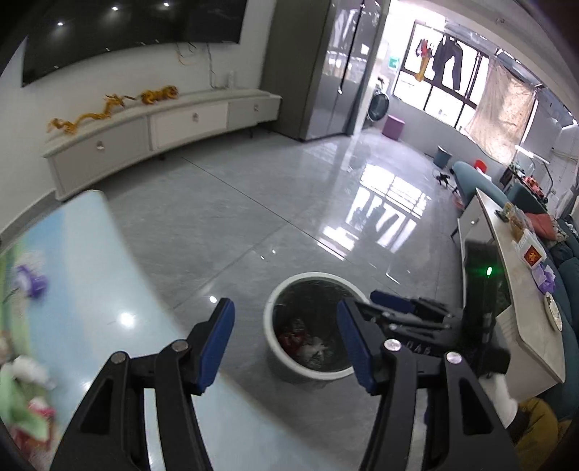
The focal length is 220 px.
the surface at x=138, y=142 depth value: 939mm
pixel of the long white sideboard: x=181, y=123
